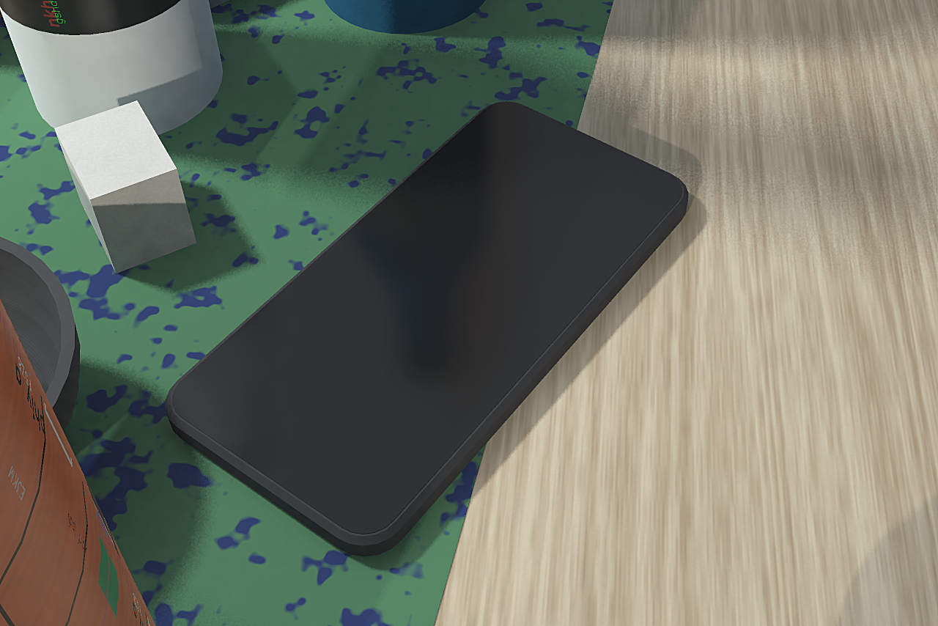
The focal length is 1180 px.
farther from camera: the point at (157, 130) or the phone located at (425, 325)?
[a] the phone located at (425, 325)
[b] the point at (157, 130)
[b] the point at (157, 130)
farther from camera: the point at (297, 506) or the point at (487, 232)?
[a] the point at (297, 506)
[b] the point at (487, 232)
[b] the point at (487, 232)
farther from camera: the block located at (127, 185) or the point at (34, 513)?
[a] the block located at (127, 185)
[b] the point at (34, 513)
[a] the block located at (127, 185)
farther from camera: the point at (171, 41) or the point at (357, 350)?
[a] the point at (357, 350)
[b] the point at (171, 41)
[b] the point at (171, 41)
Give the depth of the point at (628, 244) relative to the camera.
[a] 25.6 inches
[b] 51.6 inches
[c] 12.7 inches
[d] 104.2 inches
[c] 12.7 inches
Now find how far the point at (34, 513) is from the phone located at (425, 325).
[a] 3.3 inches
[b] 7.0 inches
[b] 7.0 inches
